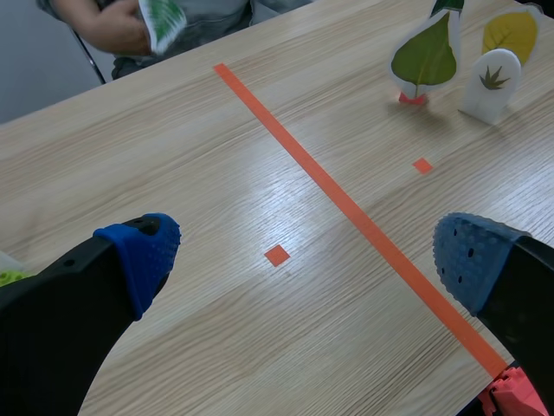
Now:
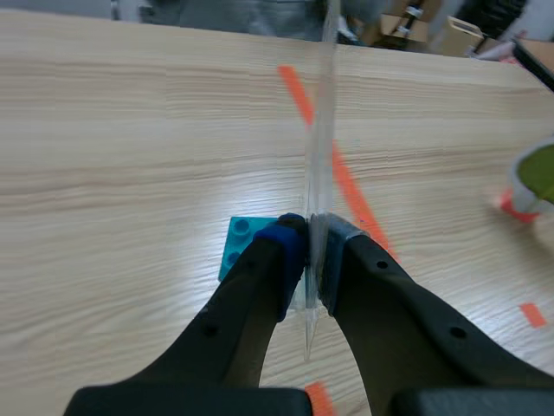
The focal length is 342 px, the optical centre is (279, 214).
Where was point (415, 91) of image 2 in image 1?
[322, 36]
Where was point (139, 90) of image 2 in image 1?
[134, 124]
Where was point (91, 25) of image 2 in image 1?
[90, 95]
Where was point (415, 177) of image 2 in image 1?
[328, 105]
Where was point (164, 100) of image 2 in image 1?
[150, 124]
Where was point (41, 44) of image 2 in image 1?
[70, 122]
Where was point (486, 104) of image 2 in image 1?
[387, 18]
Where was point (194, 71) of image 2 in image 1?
[161, 97]
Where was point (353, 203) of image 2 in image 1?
[285, 140]
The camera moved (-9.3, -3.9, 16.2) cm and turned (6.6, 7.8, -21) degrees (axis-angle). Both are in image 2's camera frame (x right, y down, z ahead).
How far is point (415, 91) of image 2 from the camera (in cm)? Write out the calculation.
In image 1: (322, 36)
Lens distortion: small
With the camera's turn undone = (322, 36) rotated by (-6.6, -7.8, 21) degrees = (325, 102)
Disparity in x = 325 - 415 = -90 px
Pixels from centre = 325 - 279 = 46 px
Depth = (focal length × move right - pixels from centre × move ahead) / disparity = (342 × (-9.3) - 46 × 16.2) / (-90) = (-3180.6 - 745.2) / (-90) = -3925.8 / (-90) = 43.6 cm
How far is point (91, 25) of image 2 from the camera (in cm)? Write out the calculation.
In image 1: (90, 95)
Lens distortion: small
With the camera's turn undone = (90, 95) rotated by (-6.6, -7.8, 21) degrees = (88, 60)
Disparity in y = 60 - 25 = 35 px
Pixels from centre = 60 - 214 = -154 px
Depth = (focal length × move down - pixels from centre × move ahead) / disparity = (342 × (-3.9) - (-154) × 16.2) / 35 = (-1333.8 - (-2494.8)) / 35 = 1161 / 35 = 33.2 cm
